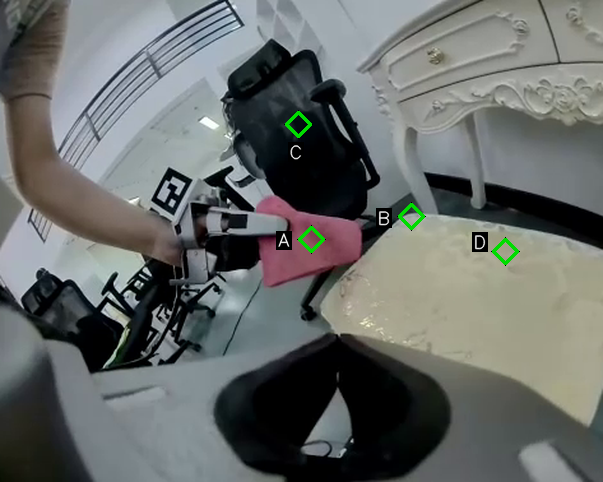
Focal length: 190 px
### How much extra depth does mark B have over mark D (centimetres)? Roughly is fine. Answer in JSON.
{"answer_cm": 17}

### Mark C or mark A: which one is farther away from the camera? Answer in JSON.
{"answer": "mark C"}

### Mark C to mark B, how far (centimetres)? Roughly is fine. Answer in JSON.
{"answer_cm": 78}

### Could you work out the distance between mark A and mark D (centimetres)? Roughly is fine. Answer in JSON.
{"answer_cm": 25}

